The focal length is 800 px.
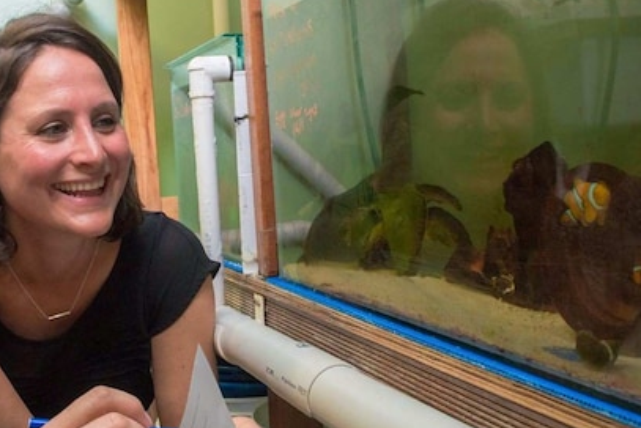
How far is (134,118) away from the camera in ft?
7.18

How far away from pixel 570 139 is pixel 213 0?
6.95 ft

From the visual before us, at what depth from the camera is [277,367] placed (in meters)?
1.14

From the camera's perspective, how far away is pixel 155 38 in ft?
8.99

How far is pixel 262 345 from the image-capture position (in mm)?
1226

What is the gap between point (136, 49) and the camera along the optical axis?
2235mm

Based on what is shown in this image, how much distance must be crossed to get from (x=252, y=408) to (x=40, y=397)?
48 centimetres

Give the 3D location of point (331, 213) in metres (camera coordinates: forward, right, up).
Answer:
(1.33, 0.01, 0.00)

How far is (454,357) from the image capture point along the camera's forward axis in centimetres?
86

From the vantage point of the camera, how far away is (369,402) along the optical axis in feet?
2.95

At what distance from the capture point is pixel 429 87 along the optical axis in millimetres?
1044

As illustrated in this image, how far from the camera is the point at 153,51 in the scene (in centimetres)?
274

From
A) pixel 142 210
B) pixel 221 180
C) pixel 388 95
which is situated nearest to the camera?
pixel 388 95

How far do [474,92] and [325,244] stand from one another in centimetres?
47

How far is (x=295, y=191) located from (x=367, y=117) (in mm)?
231

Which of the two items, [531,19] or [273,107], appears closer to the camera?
[531,19]

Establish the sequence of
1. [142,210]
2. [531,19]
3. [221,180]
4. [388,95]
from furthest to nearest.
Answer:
[221,180] > [142,210] > [388,95] > [531,19]

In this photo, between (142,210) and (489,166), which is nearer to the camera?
(489,166)

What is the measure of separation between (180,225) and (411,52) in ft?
1.82

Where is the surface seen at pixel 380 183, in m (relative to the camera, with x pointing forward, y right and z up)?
(1.20, 0.08, 0.05)

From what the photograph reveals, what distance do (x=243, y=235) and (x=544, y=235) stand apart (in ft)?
2.36

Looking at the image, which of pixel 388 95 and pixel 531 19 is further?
pixel 388 95

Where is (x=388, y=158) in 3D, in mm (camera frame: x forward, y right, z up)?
(1178, 94, 81)
